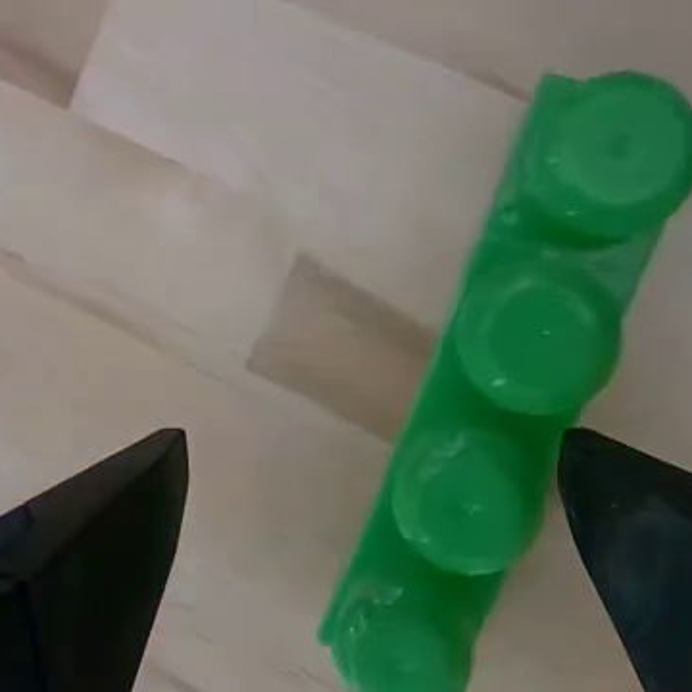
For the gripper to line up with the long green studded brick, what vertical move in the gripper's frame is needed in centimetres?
Measured in the wrist cam image, the long green studded brick's vertical distance from the end effector's aim line is 5.1 cm up.
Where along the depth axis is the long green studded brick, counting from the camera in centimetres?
The picture puts the long green studded brick at a depth of 9.9 cm.
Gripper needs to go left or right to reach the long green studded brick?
To bring the tool in line with the long green studded brick, nudge it right.
